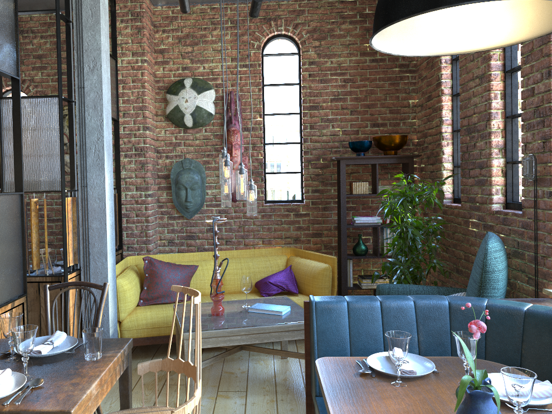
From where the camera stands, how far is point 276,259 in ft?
16.3

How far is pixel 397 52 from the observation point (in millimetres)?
1653

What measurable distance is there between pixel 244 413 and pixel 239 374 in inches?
24.2

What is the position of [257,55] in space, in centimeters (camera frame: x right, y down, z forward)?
(-19, -157, 503)

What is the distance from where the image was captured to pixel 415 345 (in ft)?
8.45

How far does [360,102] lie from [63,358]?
393 centimetres

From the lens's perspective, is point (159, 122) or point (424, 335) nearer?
point (424, 335)

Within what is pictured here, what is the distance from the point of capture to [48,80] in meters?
4.98

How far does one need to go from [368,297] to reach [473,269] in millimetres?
814

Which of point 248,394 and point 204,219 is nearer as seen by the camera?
point 248,394

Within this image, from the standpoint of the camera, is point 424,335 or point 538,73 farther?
point 538,73

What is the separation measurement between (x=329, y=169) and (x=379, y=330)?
2730mm

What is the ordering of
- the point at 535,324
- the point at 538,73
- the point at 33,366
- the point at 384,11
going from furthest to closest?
the point at 538,73, the point at 535,324, the point at 33,366, the point at 384,11

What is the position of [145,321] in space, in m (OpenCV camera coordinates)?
(-1.07, 0.95, 3.98)

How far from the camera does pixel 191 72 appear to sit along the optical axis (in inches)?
198

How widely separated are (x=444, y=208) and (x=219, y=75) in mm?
2540

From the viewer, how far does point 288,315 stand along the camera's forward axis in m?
3.50

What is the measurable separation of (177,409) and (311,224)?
3.47 meters

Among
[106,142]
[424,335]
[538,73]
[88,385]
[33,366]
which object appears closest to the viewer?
[88,385]

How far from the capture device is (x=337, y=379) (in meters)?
2.00

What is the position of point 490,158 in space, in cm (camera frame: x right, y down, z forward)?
(148, -34, 355)

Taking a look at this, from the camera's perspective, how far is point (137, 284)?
425cm

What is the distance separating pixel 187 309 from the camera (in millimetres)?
3655
